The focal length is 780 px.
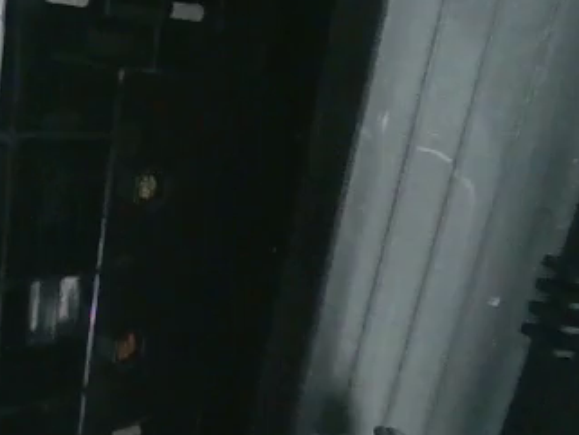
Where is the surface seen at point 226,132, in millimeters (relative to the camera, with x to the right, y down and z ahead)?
(-13, -16, 152)

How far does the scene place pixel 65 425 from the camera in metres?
0.144

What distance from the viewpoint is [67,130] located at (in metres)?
0.131

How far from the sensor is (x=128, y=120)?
0.138 metres

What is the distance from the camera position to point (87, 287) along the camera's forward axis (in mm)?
141

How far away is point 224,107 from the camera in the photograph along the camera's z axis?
151 mm

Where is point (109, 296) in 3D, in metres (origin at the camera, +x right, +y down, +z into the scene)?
(-0.035, 0.015, 0.145)

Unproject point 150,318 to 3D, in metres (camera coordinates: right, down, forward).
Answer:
(-0.028, 0.020, 0.152)

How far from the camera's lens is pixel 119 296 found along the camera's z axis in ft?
0.480

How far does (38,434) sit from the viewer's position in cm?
14.0

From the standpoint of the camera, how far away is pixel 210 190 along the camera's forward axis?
0.154 meters

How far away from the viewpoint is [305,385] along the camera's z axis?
0.473 feet
